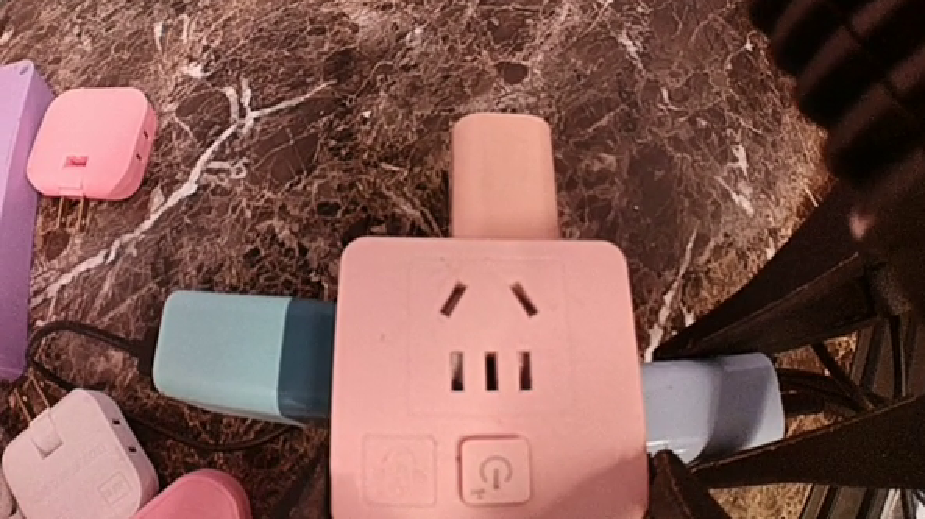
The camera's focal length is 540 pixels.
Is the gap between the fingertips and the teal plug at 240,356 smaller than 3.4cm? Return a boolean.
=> false
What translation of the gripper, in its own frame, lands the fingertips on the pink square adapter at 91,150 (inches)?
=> left 7.4, up 1.1 and forward 5.2
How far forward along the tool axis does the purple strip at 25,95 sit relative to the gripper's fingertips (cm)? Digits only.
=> 13.5
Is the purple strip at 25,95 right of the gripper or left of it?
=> left
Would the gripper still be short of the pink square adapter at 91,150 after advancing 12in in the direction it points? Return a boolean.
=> false
